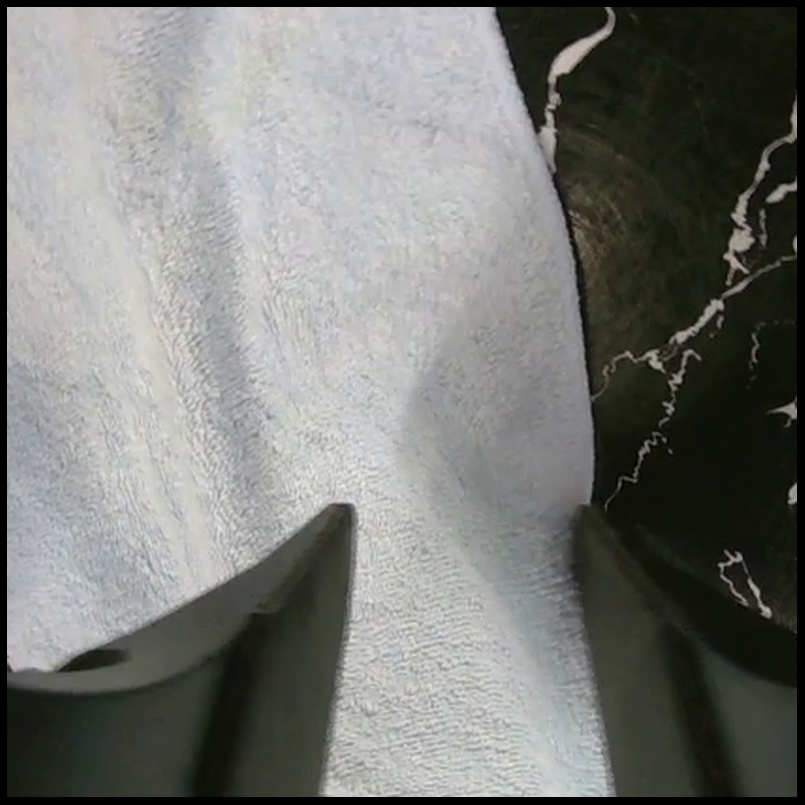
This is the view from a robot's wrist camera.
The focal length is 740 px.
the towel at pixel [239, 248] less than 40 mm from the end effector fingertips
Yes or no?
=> No
